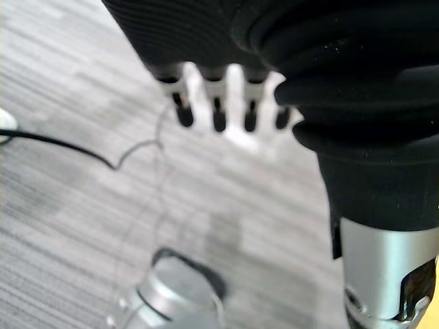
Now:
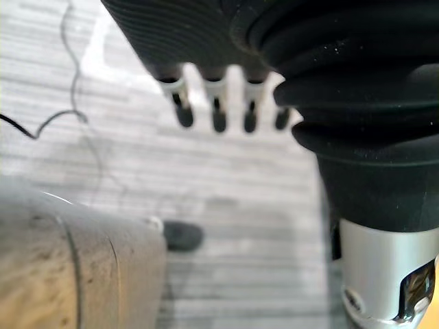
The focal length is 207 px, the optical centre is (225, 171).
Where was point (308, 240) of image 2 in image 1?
out of view
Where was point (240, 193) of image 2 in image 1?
[277, 261]
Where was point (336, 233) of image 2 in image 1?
on the gripper
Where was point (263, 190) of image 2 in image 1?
[302, 267]
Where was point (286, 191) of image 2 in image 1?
[326, 277]
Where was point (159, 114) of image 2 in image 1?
[224, 156]
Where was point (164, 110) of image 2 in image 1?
[230, 153]
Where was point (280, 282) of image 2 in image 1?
out of view
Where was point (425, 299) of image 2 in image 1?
on the gripper
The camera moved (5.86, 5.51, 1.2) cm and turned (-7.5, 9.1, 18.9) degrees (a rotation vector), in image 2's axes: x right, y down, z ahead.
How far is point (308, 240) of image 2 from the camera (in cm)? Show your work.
In image 1: out of view, so can't triangulate
Estimated depth: about 53.4 cm
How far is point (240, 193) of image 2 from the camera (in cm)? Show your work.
In image 1: (277, 261)
Lens distortion: small
Corrected for the turn = (277, 261) rotated by (7.5, -9.1, -18.9) degrees = (262, 214)
Parallax in x = 262 - 240 = 22 px
Pixels from centre = 262 - 225 = 37 px
Depth = (focal length * move right - pixels from centre * move ahead) / parallax = (207 * 5.86 - 37 * 1.2) / 22 = (1213.02 - 44.4) / 22 = 1168.62 / 22 = 53.1 cm
